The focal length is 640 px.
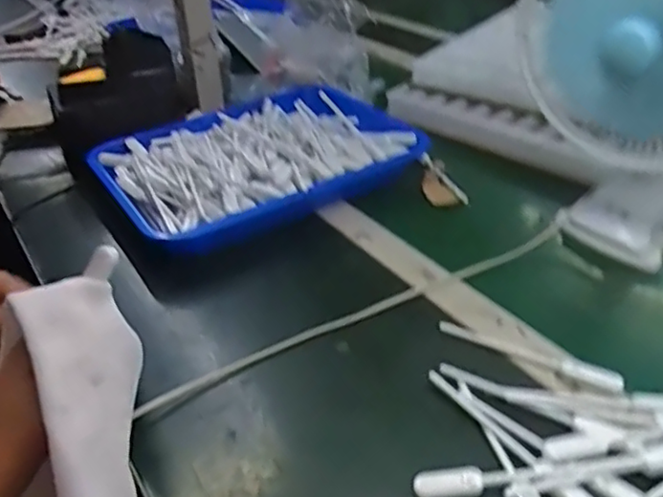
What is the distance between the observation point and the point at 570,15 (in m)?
0.592

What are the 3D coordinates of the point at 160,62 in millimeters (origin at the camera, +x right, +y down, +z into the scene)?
(-239, -259, 862)

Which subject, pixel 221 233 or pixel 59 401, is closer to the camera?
pixel 59 401

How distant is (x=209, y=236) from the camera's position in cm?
64.2

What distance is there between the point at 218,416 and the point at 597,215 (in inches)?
16.77

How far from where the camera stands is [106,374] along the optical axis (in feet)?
1.301

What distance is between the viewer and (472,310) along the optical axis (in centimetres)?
59.1

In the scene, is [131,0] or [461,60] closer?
[461,60]

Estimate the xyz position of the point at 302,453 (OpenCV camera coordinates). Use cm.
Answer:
(-2.2, 14.8, 46.7)

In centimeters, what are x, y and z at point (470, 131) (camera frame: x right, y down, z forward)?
(18.1, -15.5, 84.7)

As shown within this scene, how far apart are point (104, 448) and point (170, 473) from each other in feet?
0.249

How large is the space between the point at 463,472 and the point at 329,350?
0.525 feet

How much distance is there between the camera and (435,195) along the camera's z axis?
0.744m

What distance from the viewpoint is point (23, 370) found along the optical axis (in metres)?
0.402

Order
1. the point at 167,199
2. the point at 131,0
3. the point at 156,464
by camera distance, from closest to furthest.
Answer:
the point at 156,464, the point at 167,199, the point at 131,0

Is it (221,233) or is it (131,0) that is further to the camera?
(131,0)

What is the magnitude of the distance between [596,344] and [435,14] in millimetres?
1732

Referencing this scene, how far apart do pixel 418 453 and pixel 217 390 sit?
0.164 m

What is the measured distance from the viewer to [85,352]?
0.386 metres

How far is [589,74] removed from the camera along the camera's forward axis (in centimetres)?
62.8

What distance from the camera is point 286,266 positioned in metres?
0.678

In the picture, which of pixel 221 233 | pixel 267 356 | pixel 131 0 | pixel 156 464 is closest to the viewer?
pixel 156 464

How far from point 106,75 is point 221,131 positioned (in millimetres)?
188
